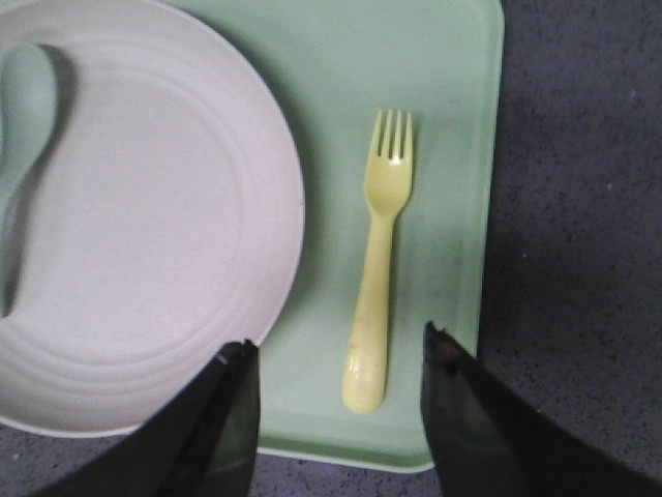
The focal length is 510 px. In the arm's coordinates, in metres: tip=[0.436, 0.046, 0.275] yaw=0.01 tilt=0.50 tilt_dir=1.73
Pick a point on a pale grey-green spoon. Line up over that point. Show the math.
Pale grey-green spoon: pixel (28, 82)
Going straight down, the gripper lands at: (363, 335)
Gap right in the picture ≈ -0.173 m
Gap up in the picture ≈ 0.136 m
Picture right, in the arm's axes = (cos(yaw), sin(yaw)) = (cos(0.01), sin(0.01)) = (1.000, 0.010)
Picture up, in the arm's axes = (-sin(yaw), cos(yaw)) = (-0.010, 1.000)
Move = gap right · picture right + gap up · picture up = -0.173 · (1.000, 0.010) + 0.136 · (-0.010, 1.000) = (-0.174, 0.134) m
Goal = tip + move = (0.436, 0.046) + (-0.174, 0.134) = (0.262, 0.180) m
Distance to move = √((-0.174)² + 0.134²) = 0.220 m
Lined up already (within 0.02 m)? 0.220 ≥ 0.02, so no
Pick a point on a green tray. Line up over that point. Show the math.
Green tray: pixel (336, 61)
Going straight down, the gripper lands at: (363, 335)
Gap right in the picture ≈ -0.011 m
Gap up in the picture ≈ 0.149 m
Picture right, in the arm's axes = (cos(yaw), sin(yaw)) = (cos(0.01), sin(0.01)) = (1.000, 0.010)
Picture up, in the arm's axes = (-sin(yaw), cos(yaw)) = (-0.010, 1.000)
Move = gap right · picture right + gap up · picture up = -0.011 · (1.000, 0.010) + 0.149 · (-0.010, 1.000) = (-0.012, 0.149) m
Goal = tip + move = (0.436, 0.046) + (-0.012, 0.149) = (0.424, 0.195) m
Distance to move = √((-0.012)² + 0.149²) = 0.149 m
Lined up already (within 0.02 m)? 0.149 ≥ 0.02, so no
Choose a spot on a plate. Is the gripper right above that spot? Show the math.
Plate: pixel (159, 223)
Going straight down, the gripper lands at: (363, 335)
Gap right in the picture ≈ -0.109 m
Gap up in the picture ≈ 0.062 m
Picture right, in the arm's axes = (cos(yaw), sin(yaw)) = (cos(0.01), sin(0.01)) = (1.000, 0.010)
Picture up, in the arm's axes = (-sin(yaw), cos(yaw)) = (-0.010, 1.000)
Move = gap right · picture right + gap up · picture up = -0.109 · (1.000, 0.010) + 0.062 · (-0.010, 1.000) = (-0.110, 0.061) m
Goal = tip + move = (0.436, 0.046) + (-0.110, 0.061) = (0.326, 0.107) m
Distance to move = √((-0.110)² + 0.061²) = 0.126 m
Lined up (within 0.02 m)? 0.126 ≥ 0.02, so no
